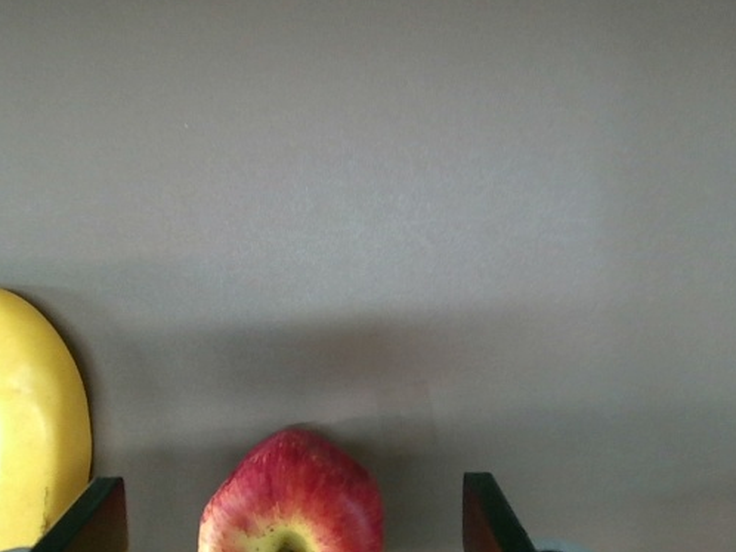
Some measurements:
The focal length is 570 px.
Input: Is the strip of image to the left of the banana @ [16, 413] wider than the strip to its right?
Output: no
Input: Is the banana @ [16, 413]'s pixel column index in the image higher than the apple @ [290, 546]'s?
Output: no
